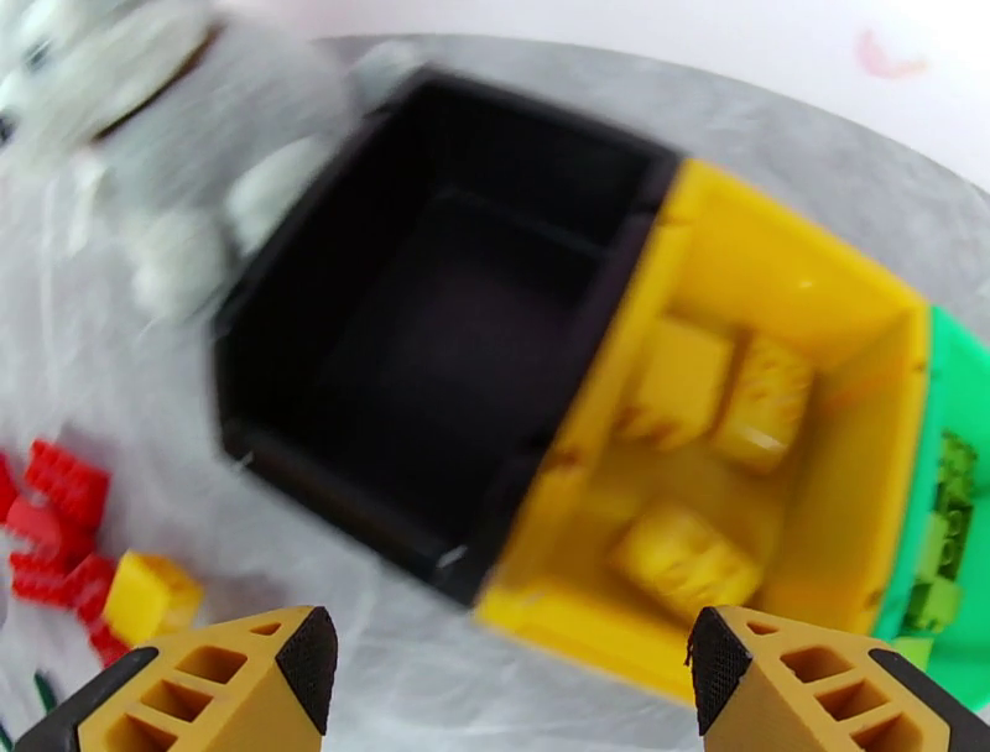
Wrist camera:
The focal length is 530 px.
the black container near (410, 335) depth estimate - 23.3 cm
the yellow brick near (152, 599) depth estimate - 16.6 cm
the yellow container near (730, 265) depth estimate - 20.1 cm
